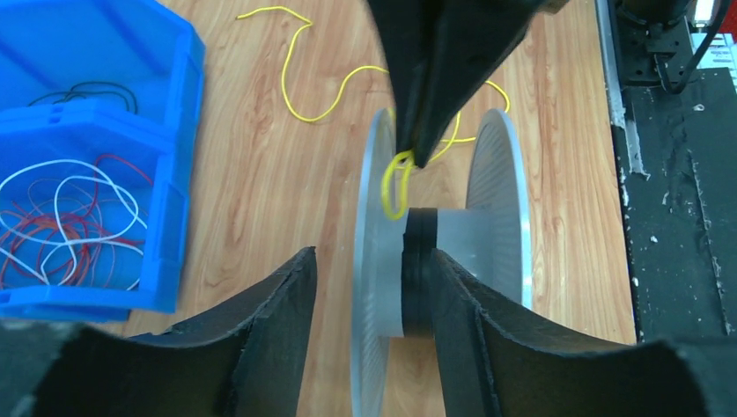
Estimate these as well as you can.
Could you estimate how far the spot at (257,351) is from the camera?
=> 7.3 centimeters
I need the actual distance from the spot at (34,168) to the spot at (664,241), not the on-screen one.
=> 57.6 centimeters
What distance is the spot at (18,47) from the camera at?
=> 41.5 centimeters
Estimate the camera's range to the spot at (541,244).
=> 33.7 centimeters
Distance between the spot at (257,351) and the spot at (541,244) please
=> 31.8 centimeters
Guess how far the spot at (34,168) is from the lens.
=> 35.9 centimeters
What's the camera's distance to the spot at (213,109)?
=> 43.8 centimeters
